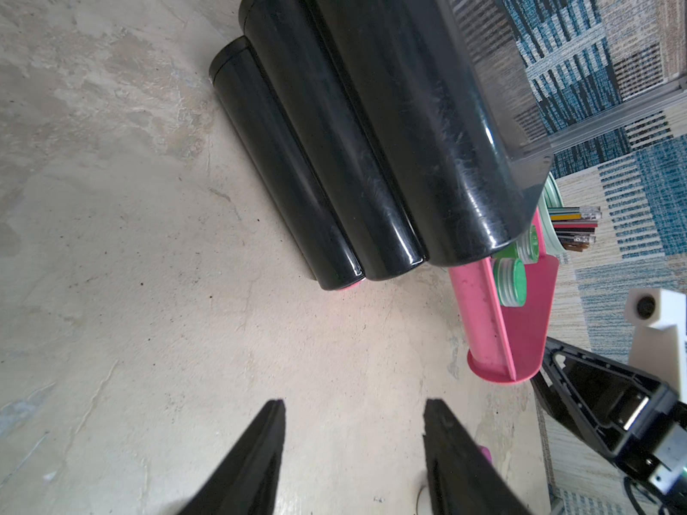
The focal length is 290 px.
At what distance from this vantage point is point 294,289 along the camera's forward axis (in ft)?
0.87

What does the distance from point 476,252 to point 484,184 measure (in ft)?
0.11

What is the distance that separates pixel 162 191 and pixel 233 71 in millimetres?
97

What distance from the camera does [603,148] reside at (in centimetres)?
61.8

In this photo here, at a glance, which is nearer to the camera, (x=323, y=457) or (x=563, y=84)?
(x=323, y=457)

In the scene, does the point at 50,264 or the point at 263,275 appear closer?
the point at 50,264

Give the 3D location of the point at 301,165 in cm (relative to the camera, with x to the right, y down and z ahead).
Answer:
(-3.2, -6.7, 22.2)

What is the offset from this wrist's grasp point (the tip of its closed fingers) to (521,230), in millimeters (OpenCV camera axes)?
(95, -62, 60)

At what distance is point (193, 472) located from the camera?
0.19 meters

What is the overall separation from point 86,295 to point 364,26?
8.27 inches

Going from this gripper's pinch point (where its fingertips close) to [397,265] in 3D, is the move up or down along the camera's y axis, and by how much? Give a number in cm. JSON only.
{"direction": "up", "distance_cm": 4.3}

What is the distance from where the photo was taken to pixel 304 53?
178 mm

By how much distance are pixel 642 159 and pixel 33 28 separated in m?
0.91

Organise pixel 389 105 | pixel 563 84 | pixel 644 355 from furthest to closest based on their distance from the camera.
pixel 563 84 → pixel 644 355 → pixel 389 105

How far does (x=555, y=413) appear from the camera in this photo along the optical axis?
254mm

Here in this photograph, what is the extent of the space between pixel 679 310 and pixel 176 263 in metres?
0.40

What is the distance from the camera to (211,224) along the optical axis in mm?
229

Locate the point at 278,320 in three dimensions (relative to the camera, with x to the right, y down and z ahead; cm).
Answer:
(-5.5, 4.9, 24.9)

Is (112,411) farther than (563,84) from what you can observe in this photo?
No

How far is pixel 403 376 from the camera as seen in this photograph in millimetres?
334

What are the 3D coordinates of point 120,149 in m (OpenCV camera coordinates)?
(-0.149, -0.068, 0.200)

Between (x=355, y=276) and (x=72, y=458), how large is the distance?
7.42 inches

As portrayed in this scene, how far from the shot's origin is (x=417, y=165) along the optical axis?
158 millimetres

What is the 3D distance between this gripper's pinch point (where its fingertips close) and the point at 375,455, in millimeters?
234

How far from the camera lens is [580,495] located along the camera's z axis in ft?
1.77

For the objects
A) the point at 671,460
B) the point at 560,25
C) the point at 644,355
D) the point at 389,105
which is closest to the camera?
the point at 389,105

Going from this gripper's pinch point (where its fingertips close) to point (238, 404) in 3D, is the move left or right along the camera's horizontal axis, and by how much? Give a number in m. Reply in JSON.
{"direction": "left", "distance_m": 0.081}
